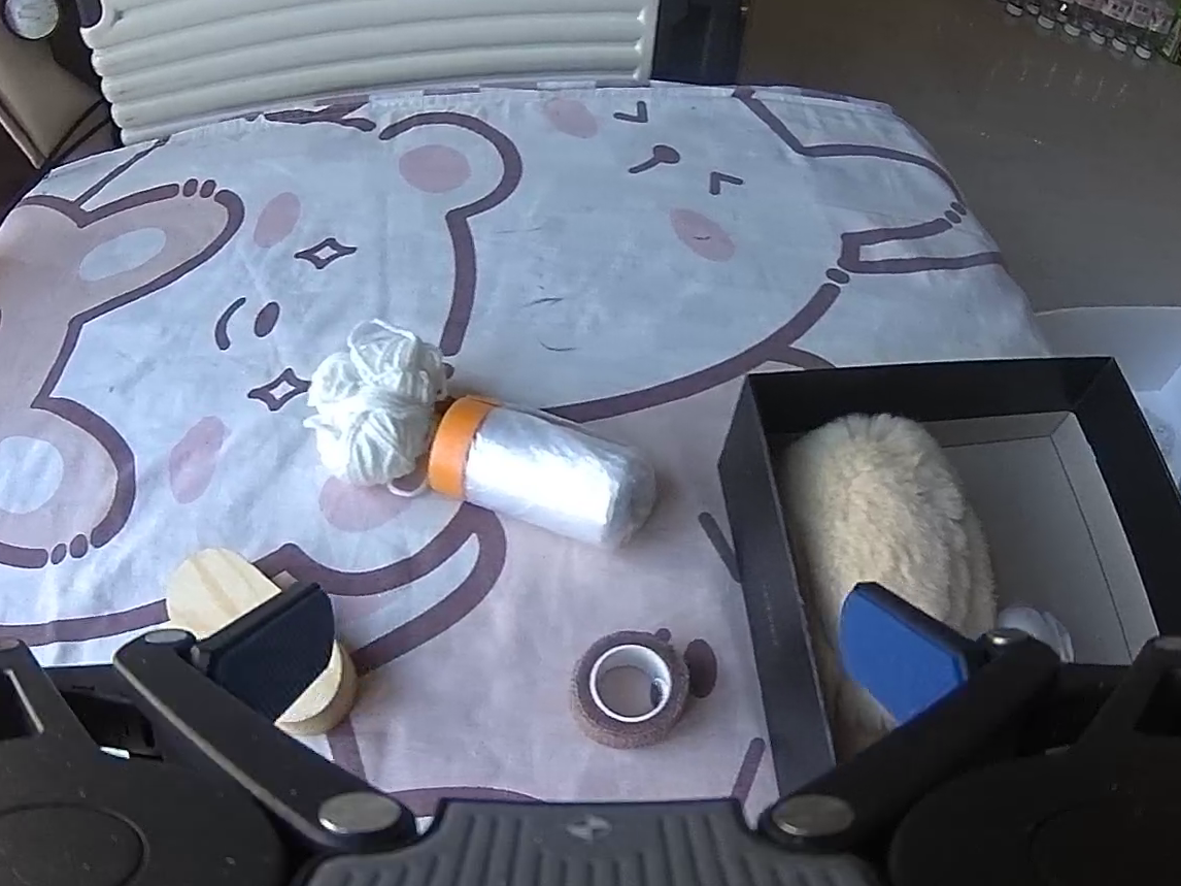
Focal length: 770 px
In image terms, the vertical direction the black box seen at <1066, 479> must move to reach the plastic roll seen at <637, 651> is down.
The black box seen at <1066, 479> is placed, relative to the fur toy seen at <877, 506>, to the right in this shot.
The black box seen at <1066, 479>, as compared with the plastic roll, is found further to the right in the image.
The plastic roll is the target; the vertical direction the fur toy needs to travel in the image is down.
